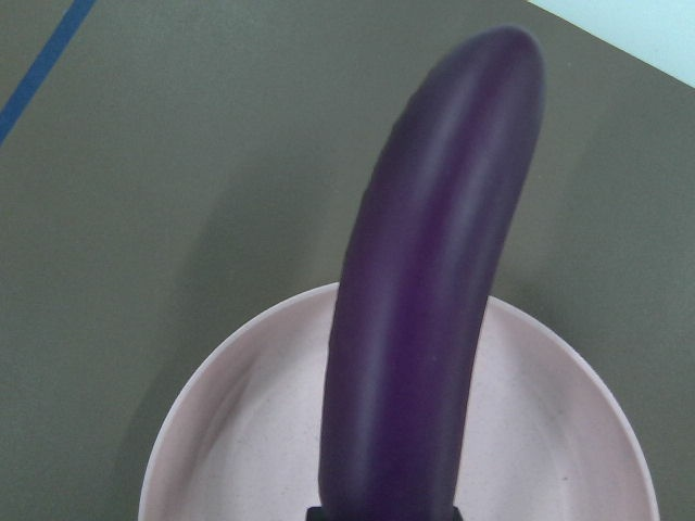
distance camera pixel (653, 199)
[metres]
0.225
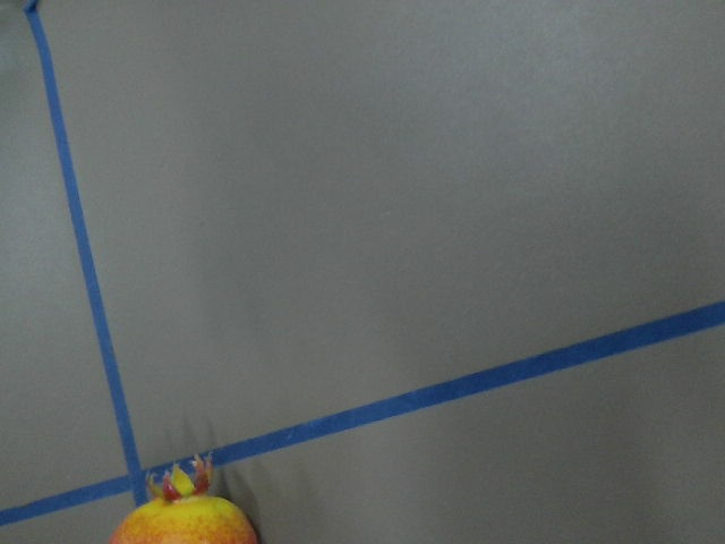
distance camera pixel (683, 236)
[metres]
0.241
